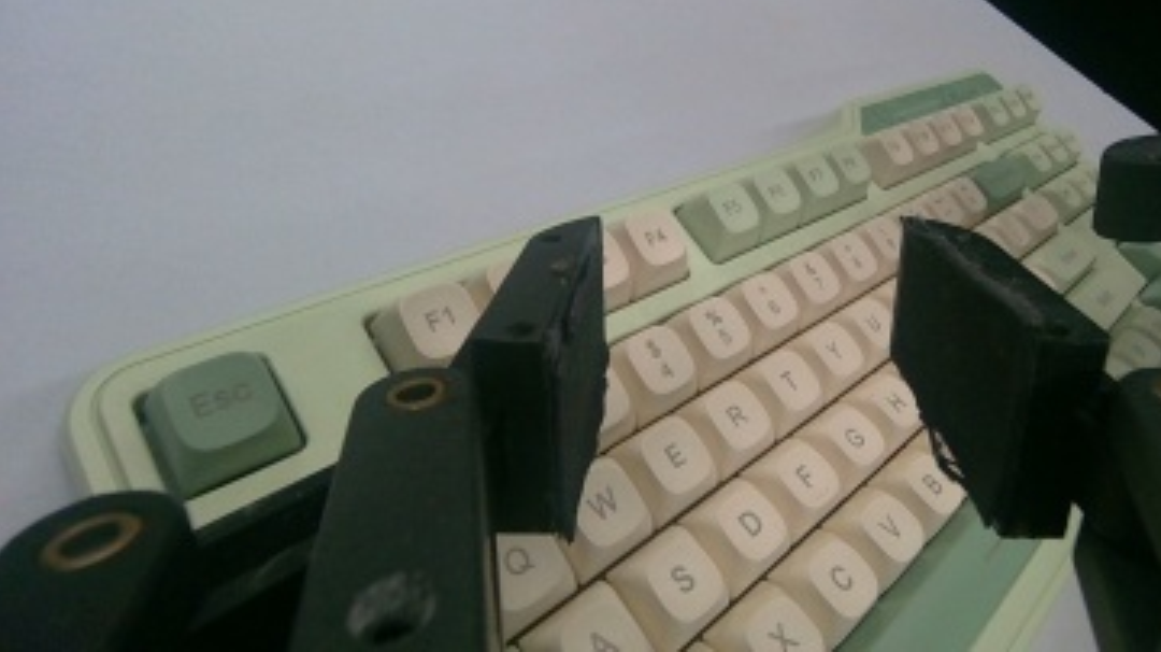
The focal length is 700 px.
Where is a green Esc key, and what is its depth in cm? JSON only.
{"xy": [214, 417], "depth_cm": 10.8}
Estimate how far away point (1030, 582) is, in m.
0.161
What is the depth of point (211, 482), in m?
0.109
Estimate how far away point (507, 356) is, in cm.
7.4
